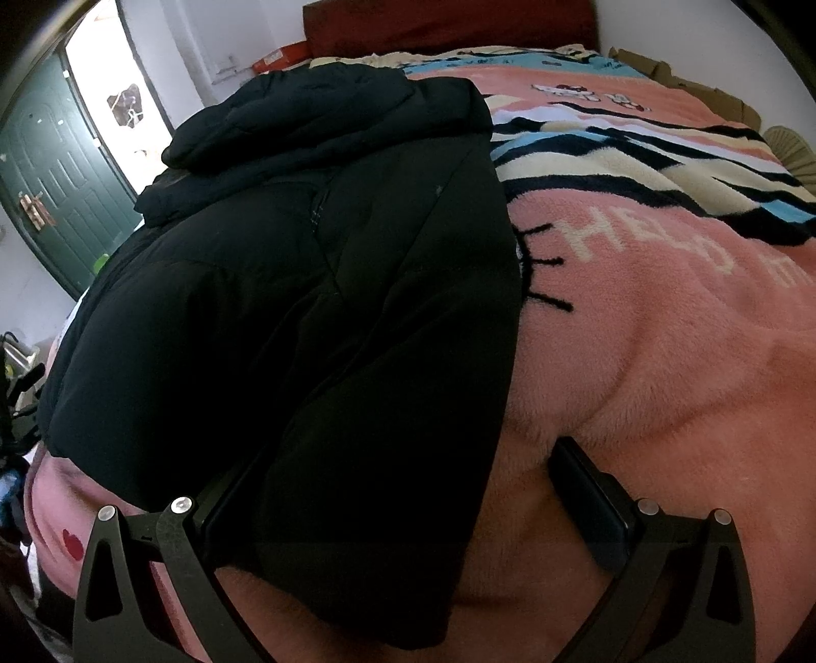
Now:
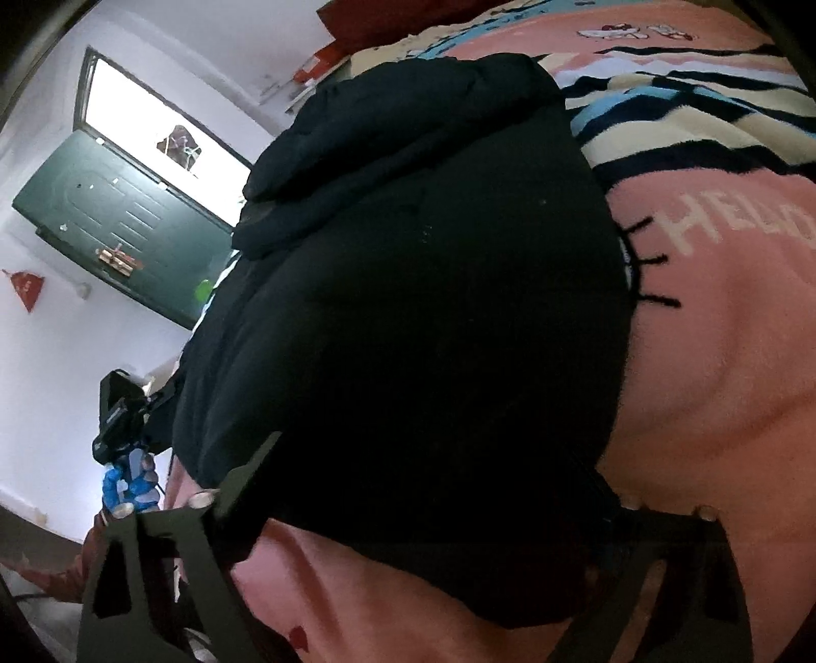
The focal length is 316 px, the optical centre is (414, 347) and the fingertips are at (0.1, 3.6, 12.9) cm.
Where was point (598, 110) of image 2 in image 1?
[523, 141]
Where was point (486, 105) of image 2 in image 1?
[415, 118]
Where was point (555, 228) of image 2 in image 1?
[447, 217]
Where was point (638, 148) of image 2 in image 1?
[552, 172]
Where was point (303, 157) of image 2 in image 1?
[228, 128]
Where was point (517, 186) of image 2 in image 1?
[420, 181]
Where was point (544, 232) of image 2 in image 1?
[435, 218]
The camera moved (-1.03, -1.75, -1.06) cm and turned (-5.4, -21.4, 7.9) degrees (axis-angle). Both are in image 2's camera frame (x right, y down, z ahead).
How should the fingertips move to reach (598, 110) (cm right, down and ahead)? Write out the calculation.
Match in image 1: (523, 141)
Lens distortion: too large to triangulate
Depth by eye ≈ 15.5 cm
Right of the camera ≈ 13.9 cm
Down from the camera ≈ -17.9 cm
From the fingertips = (right, down, depth) - fingertips = (13.9, -17.9, 15.5) - (0.1, 3.6, 12.9) = (13.8, -21.5, 2.6) cm
Between the fingers? no
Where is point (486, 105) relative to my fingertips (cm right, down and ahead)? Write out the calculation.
Match in image 1: (415, 118)
Lens distortion: too large to triangulate
Depth by eye ≈ 17.4 cm
Right of the camera ≈ 5.2 cm
Down from the camera ≈ -17.5 cm
From the fingertips = (right, down, depth) - fingertips = (5.2, -17.5, 17.4) - (0.1, 3.6, 12.9) = (5.1, -21.1, 4.5) cm
Between the fingers? no
